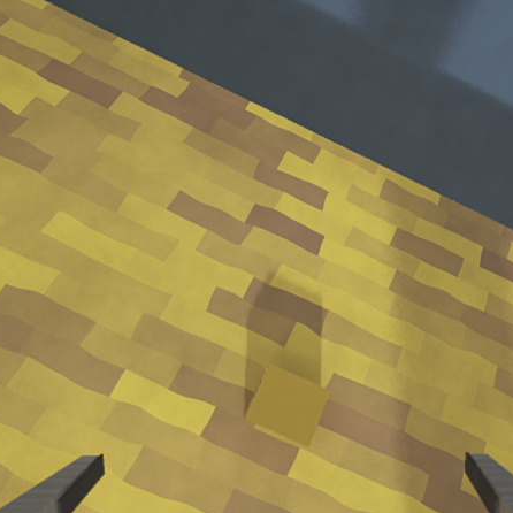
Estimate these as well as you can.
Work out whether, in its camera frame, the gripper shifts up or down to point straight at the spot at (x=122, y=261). up
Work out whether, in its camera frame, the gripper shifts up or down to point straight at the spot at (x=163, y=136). up
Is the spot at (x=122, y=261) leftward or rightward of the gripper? left
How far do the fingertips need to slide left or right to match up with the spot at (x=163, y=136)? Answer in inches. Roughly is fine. left: 4 inches
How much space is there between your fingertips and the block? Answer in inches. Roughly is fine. approximately 4 inches
